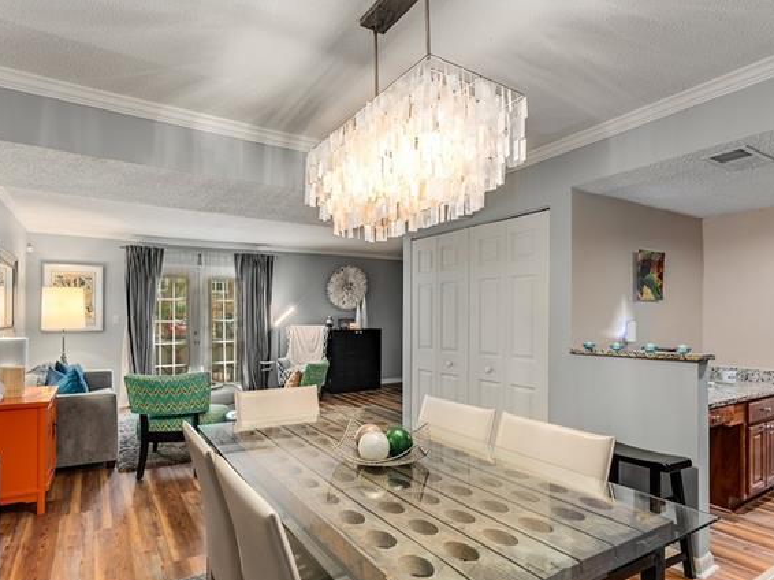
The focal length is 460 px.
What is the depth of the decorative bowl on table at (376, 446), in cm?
180.0
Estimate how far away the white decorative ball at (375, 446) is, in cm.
176.7
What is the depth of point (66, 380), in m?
4.20
